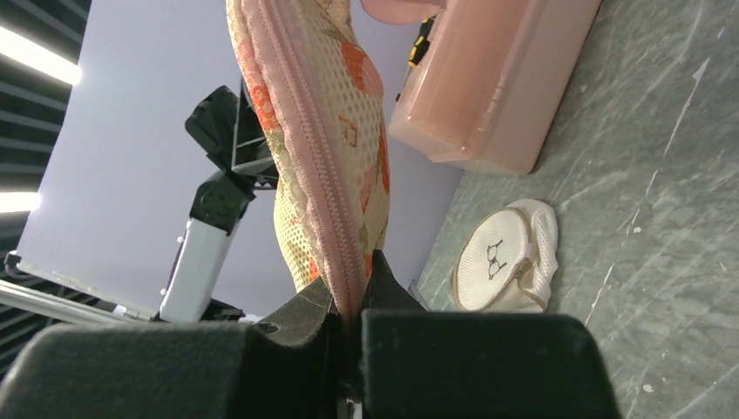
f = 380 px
Determine whether pixel (222, 163) is positioned farther from the camera than pixel (338, 302). (Y/N) Y
Determine whether pixel (416, 225) is positioned farther from the camera than pixel (467, 341). (Y/N) Y
Determine whether pixel (67, 230) is positioned farther from the camera than pixel (242, 366). (Y/N) Y
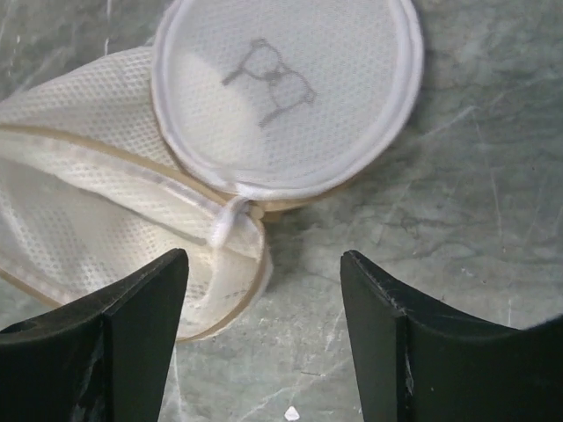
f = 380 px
Determine whether pixel (114, 18) is positioned farther from the camera than pixel (135, 83). (Y/N) Y
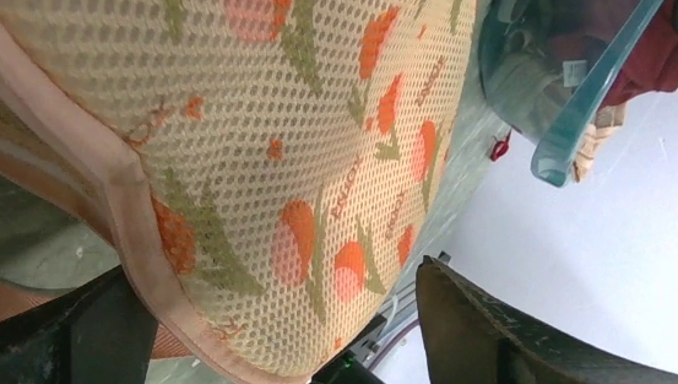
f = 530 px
Determine whether pixel (44, 243) is positioned farther from the camera than pixel (42, 122). (Y/N) Y
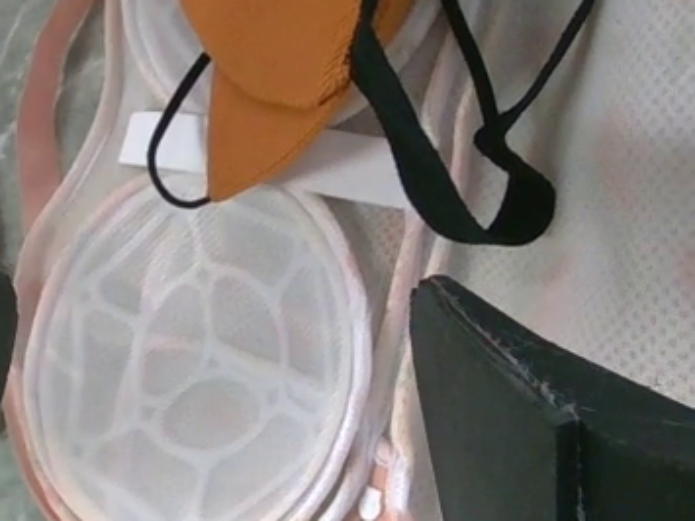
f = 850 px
Determine whether pixel (71, 498) is positioned farther from the camera than pixel (51, 159). (Y/N) N
